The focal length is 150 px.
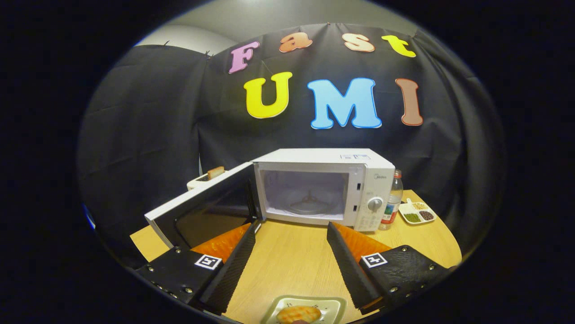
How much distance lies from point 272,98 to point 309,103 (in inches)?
8.63

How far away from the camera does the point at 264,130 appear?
800 mm

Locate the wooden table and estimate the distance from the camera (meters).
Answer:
[292,256], 0.315 meters

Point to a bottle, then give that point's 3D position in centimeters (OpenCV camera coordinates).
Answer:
(393, 198), at (28.1, 9.6, 32.8)

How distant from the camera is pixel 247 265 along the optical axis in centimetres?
28.0

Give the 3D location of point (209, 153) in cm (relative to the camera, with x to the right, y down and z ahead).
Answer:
(-58.2, -11.8, 92.4)

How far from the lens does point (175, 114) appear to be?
693 mm

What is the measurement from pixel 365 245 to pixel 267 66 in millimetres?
1029

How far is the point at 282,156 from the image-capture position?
0.481m

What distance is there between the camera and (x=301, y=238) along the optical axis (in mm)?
383

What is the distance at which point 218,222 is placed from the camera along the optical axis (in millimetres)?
266

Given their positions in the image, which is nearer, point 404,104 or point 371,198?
point 371,198

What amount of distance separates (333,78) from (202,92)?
3.067 ft

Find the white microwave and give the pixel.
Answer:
(323, 189)

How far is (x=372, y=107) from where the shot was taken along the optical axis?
58.0 cm

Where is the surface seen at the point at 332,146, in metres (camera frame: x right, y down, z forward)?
(0.201, -0.124, 0.707)

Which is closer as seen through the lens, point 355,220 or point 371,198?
point 371,198

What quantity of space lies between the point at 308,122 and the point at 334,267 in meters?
0.708

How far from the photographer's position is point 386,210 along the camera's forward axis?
34.6 cm

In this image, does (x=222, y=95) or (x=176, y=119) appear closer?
(x=176, y=119)
